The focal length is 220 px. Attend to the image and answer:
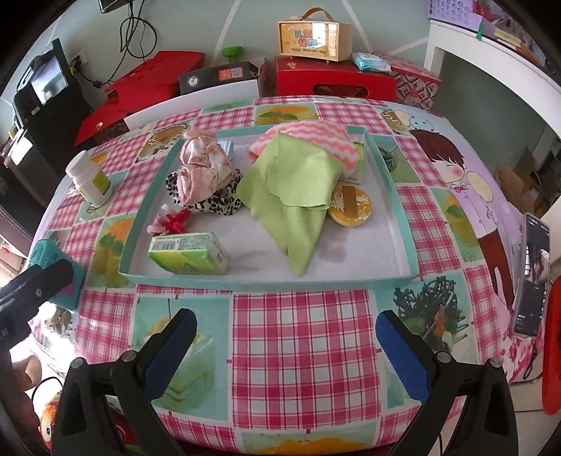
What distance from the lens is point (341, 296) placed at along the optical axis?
18.1 cm

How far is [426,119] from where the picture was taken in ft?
1.085

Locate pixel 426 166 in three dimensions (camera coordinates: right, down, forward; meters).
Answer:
(0.216, -0.124, 0.260)

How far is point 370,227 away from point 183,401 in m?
0.247

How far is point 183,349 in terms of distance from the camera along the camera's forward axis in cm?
8.4

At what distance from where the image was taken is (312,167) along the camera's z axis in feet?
0.617

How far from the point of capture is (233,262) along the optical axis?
202 millimetres

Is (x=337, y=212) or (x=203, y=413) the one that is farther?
(x=337, y=212)

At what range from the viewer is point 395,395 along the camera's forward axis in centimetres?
13.1

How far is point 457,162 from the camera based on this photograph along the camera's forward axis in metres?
0.259

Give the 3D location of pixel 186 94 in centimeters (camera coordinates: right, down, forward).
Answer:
(-24.3, -38.0, 39.3)

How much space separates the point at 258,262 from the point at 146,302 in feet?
0.427

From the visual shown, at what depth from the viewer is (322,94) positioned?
44.3 centimetres

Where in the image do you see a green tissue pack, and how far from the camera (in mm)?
[188, 253], 159 mm

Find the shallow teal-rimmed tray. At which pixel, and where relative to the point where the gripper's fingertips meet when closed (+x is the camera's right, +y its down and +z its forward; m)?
[140,225], offset (-0.172, -0.063, 0.086)

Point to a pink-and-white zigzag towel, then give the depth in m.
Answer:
[316,135], 0.205 m

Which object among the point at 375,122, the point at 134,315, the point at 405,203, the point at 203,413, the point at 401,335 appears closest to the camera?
the point at 401,335

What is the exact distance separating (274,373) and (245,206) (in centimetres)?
16.7

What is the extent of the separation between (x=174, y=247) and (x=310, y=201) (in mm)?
125
